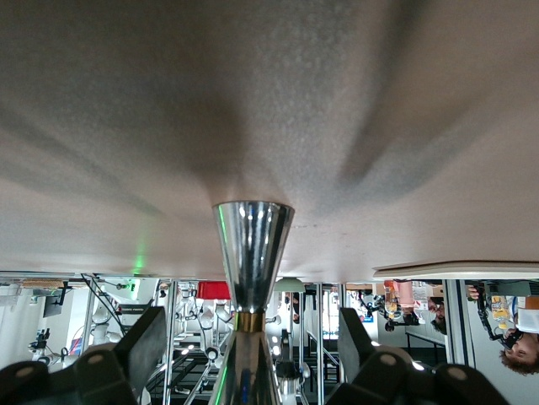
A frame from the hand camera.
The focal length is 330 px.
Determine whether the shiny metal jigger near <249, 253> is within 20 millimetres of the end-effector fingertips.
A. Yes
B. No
B. No
